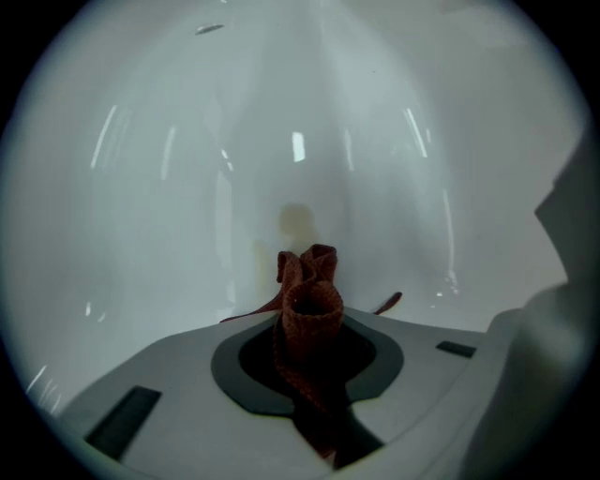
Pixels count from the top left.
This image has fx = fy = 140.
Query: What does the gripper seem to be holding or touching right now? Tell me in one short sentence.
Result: It seems to be holding a curled, dark red piece of textured fabric.
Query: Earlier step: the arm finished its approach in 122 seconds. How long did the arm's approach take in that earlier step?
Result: 122 seconds
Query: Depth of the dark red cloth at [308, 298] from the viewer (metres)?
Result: 0.091 m.
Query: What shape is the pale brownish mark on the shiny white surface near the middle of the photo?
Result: Roughly round
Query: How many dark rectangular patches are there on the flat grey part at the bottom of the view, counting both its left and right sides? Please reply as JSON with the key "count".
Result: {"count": 2}
